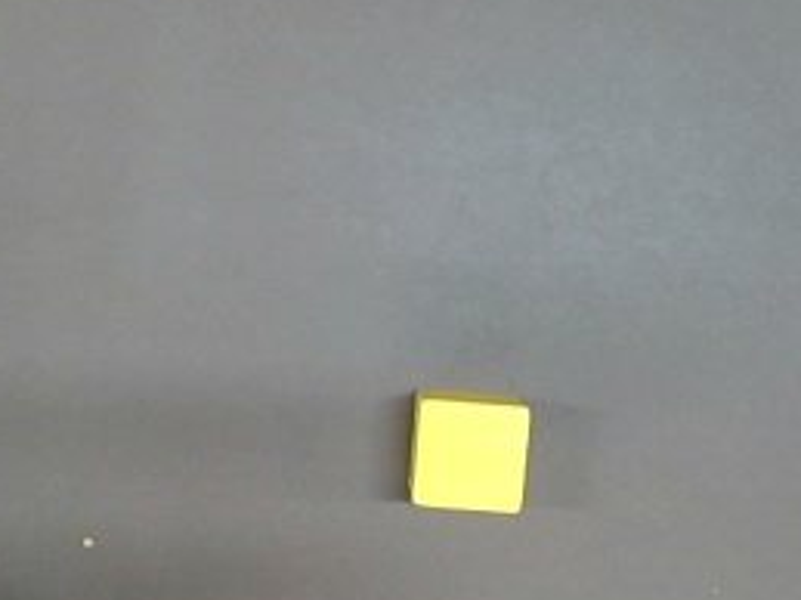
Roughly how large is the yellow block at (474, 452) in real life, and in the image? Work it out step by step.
Physical size ≈ 5.1 cm
Edges: (411, 447), (525, 457)
Size in the image = √((525 - 411)² + (457 - 447)²) = 114 px
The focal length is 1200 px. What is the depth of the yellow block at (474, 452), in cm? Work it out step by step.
Depth = focal length × physical size / size in the image = 1200 × 5.1 / 114 = 53.7 cm
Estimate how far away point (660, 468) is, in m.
0.584
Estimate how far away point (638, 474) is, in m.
0.584
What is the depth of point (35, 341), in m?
0.581
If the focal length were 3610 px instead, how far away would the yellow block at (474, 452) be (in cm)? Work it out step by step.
Depth = focal length × physical size / size in the image = 3610 × 5.1 / 114 = 161.5 cm
